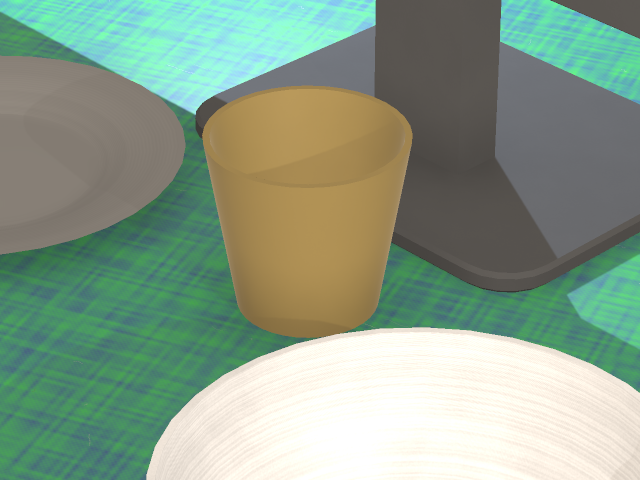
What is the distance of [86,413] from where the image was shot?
101.1 cm

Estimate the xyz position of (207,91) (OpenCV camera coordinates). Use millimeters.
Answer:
(-56, -74, 1246)

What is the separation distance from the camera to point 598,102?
1215mm

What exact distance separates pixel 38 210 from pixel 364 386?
257 mm

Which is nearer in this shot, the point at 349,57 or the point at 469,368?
the point at 469,368

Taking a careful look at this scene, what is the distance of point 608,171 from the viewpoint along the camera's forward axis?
3.799 feet

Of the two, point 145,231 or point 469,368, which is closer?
point 469,368

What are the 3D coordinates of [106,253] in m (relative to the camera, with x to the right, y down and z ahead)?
(-0.095, 0.006, 1.115)

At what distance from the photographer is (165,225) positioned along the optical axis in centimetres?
113.6

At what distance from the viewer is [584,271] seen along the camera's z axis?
1.10m

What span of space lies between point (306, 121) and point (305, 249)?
0.258 ft

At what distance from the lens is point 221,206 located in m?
1.04

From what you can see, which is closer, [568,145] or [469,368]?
[469,368]

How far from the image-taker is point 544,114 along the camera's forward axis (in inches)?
47.43

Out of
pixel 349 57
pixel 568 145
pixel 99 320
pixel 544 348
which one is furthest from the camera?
pixel 349 57

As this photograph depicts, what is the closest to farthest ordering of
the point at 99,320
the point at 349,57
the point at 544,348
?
the point at 544,348 < the point at 99,320 < the point at 349,57

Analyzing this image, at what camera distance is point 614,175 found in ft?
3.79

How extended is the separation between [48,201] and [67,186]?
1.6 centimetres

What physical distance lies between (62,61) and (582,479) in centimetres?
43.1

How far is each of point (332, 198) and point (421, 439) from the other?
0.390ft

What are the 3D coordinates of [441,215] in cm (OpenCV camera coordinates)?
(5.4, -1.1, 112.4)

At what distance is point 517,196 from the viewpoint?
3.735ft

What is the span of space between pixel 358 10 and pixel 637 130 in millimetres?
198
